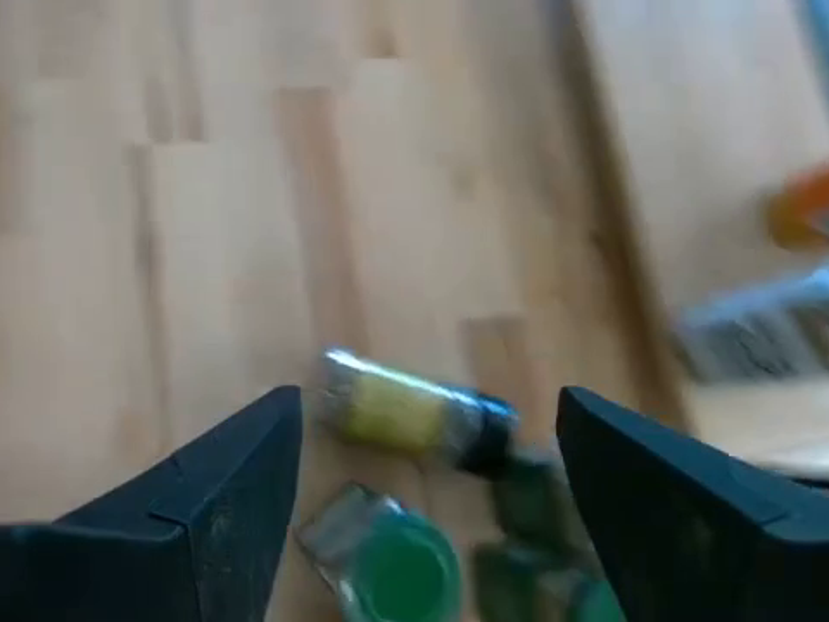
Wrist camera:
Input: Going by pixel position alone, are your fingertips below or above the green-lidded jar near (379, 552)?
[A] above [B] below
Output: [A] above
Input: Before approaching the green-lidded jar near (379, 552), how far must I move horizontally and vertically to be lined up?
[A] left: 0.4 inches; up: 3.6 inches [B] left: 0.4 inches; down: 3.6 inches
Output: [B] left: 0.4 inches; down: 3.6 inches
